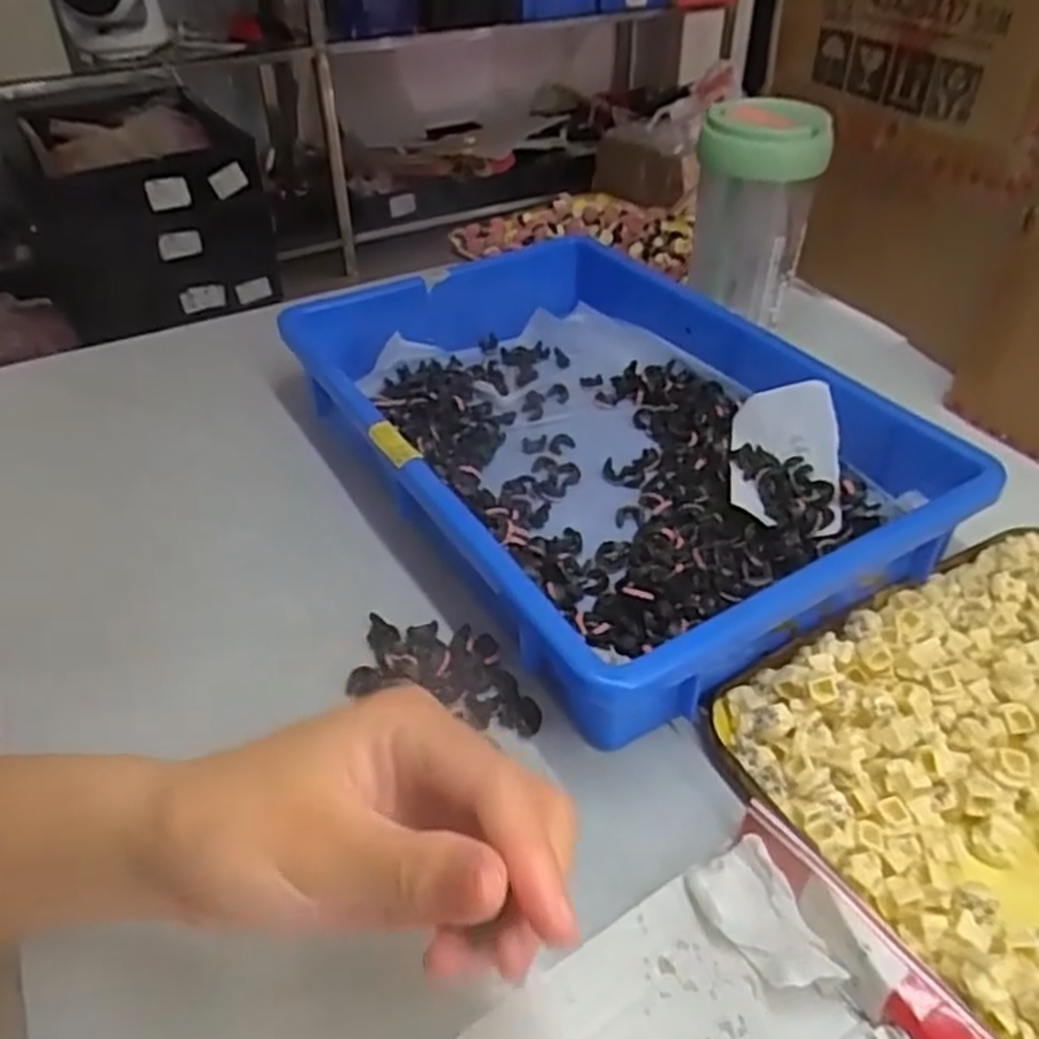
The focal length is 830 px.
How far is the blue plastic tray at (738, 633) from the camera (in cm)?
48.3
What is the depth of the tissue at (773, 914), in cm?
28.9
